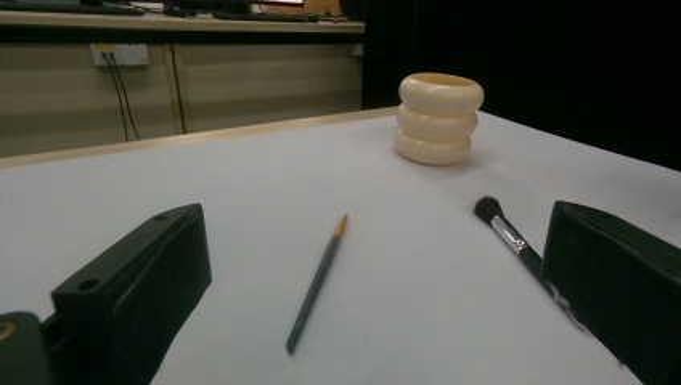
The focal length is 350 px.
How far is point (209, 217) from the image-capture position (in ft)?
1.017

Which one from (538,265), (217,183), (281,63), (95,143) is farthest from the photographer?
(281,63)

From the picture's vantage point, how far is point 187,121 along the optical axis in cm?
150.3

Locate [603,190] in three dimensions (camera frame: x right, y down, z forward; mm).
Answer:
(313, -4, 412)

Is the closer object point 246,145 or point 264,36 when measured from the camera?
point 246,145

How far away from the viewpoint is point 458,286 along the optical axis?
25.3cm

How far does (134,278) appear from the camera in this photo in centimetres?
6.2

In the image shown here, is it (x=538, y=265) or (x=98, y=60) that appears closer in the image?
(x=538, y=265)

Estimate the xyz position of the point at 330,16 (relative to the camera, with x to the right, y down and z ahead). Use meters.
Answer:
(-0.057, -0.959, 1.886)

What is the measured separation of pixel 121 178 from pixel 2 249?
120mm

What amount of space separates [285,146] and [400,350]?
32.3cm

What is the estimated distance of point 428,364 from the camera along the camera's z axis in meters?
0.196

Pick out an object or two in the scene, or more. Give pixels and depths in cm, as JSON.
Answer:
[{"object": "black makeup brush", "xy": [511, 236], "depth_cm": 29.9}, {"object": "cream ringed holder cup", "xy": [439, 117], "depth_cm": 41.3}]

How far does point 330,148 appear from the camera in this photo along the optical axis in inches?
18.62

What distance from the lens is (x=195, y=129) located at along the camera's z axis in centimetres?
154.0

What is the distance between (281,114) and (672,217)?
158.9 cm

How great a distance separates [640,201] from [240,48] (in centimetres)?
150.5

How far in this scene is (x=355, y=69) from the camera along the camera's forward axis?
191.3 centimetres
